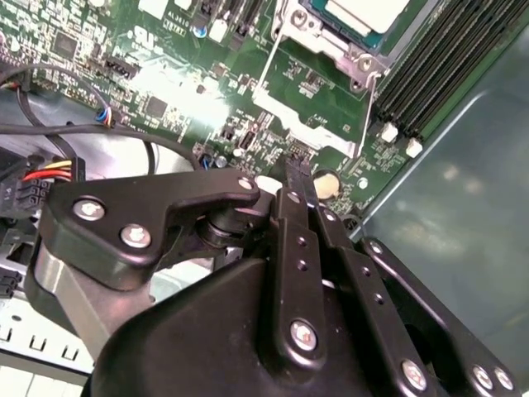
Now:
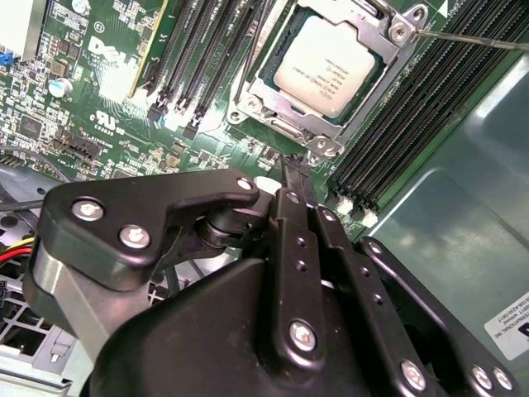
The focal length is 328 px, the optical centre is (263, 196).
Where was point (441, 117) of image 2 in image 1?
[494, 33]
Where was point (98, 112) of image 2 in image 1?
[137, 27]
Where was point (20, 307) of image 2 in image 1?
hidden
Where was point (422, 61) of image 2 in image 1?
out of view
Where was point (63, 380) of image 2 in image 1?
hidden
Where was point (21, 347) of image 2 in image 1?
hidden
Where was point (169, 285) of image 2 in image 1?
hidden
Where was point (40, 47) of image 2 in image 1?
out of view
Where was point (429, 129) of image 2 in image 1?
[479, 49]
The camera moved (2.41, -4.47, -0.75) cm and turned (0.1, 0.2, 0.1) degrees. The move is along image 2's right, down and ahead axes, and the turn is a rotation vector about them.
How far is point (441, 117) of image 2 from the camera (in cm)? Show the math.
Match in image 1: (494, 33)
Lens distortion: small
With the camera's turn undone = (494, 33) rotated by (-0.1, -0.2, -0.1) degrees = (492, 34)
Shift in y = 34 - 117 = -83 px
Pixels from centre = 34 - 196 = -162 px
Depth = (focal length × move down - pixels from centre × move ahead) / shift = (328 × (-4.47) - (-162) × (-0.75)) / (-83) = (-1466.16 - 121.5) / (-83) = -1587.66 / (-83) = 19.1 cm
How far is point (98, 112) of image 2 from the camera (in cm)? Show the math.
Match in image 1: (137, 27)
Lens distortion: small
With the camera's turn undone = (137, 27) rotated by (-0.1, -0.2, -0.1) degrees = (136, 28)
Shift in y = 28 - 112 = -84 px
Pixels from centre = 28 - 196 = -168 px
Depth = (focal length × move down - pixels from centre × move ahead) / shift = (328 × (-4.47) - (-168) × (-0.75)) / (-84) = (-1466.16 - 126) / (-84) = -1592.16 / (-84) = 19.0 cm
